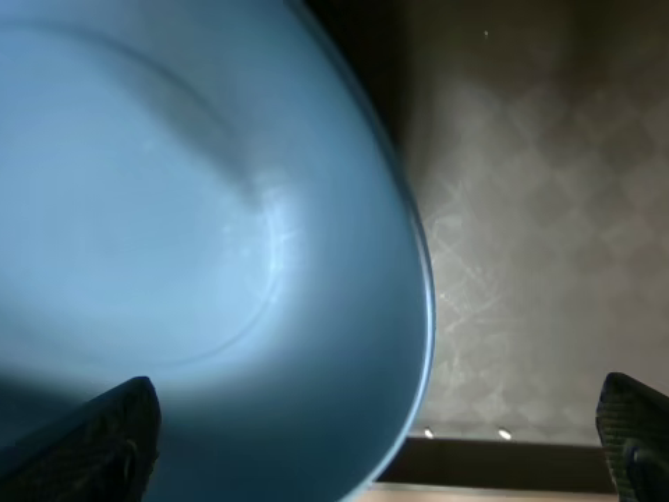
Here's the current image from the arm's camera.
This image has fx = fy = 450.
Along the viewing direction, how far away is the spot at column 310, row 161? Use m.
about 0.120 meters

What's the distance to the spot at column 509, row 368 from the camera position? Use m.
about 0.166 meters

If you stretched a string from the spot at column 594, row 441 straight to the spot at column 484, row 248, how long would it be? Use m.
about 0.112 meters

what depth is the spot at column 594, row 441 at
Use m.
about 0.183 meters

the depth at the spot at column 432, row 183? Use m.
about 0.130 meters

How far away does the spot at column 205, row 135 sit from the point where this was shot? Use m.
about 0.127 meters

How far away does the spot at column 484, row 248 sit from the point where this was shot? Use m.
about 0.140 meters

